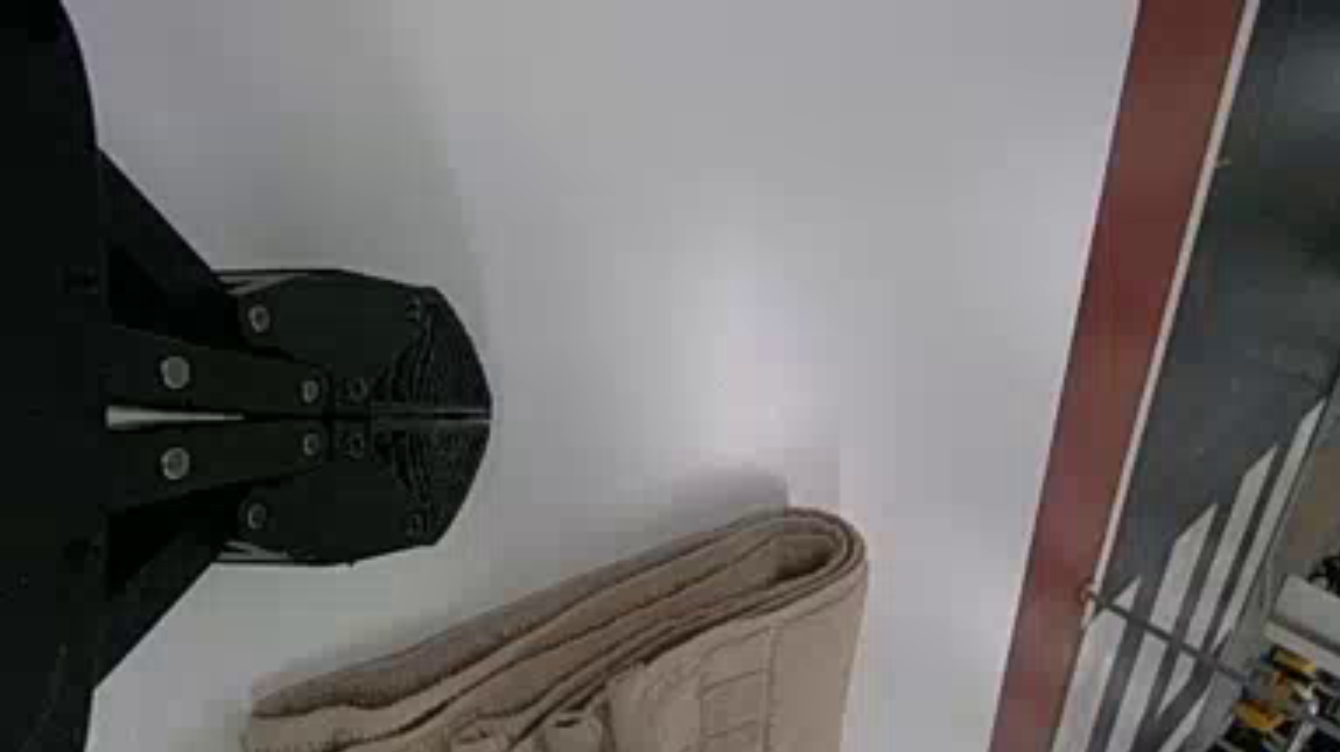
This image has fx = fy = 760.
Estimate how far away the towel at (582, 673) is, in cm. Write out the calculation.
Real size ≈ 20.4 cm
Endpoints: (320, 673), (848, 673)
Size in the image = 848 - 320 = 528 px
Distance = focal length * real size / size in the image = 760 * 20.4 / 528 = 29.4 cm
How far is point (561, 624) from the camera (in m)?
0.262
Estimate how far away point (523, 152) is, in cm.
20.7
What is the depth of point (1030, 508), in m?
0.518
